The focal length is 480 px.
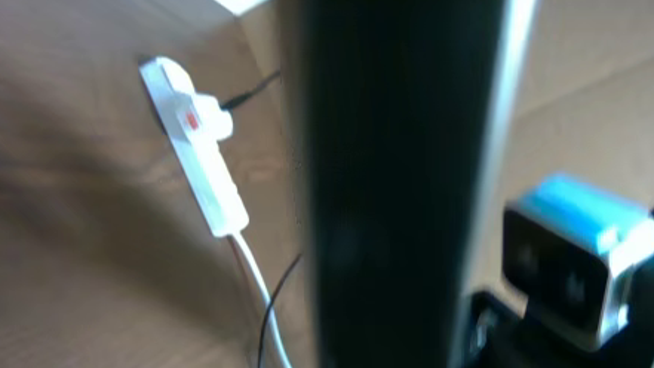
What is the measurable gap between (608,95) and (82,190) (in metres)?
0.810

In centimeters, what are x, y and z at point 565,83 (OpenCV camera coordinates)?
(42.3, -17.8, 82.1)

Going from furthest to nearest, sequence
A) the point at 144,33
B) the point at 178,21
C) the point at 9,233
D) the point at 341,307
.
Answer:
1. the point at 178,21
2. the point at 144,33
3. the point at 9,233
4. the point at 341,307

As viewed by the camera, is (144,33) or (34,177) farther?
(144,33)

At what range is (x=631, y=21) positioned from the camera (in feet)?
2.575

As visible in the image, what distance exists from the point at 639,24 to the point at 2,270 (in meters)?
0.928

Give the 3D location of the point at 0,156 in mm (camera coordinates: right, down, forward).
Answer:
(-215, -17, 345)

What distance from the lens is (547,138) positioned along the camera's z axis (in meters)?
0.836

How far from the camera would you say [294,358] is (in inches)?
23.30

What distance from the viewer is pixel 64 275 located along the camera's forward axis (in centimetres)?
34.7

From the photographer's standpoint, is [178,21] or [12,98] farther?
[178,21]

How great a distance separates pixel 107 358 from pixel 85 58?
282mm

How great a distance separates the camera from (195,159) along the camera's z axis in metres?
0.543

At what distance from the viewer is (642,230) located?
12.7 cm

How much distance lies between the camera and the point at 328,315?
0.051 m

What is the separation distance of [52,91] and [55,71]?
22 millimetres

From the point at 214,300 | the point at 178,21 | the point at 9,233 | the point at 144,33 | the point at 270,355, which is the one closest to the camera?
the point at 9,233

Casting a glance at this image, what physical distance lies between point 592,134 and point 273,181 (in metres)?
0.562

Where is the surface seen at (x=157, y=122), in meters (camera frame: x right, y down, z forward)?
(-0.180, -0.065, 0.547)

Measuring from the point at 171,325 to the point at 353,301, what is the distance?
411 mm

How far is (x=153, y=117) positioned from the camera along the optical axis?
545 millimetres

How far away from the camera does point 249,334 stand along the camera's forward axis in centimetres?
52.9

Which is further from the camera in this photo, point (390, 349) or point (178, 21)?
point (178, 21)
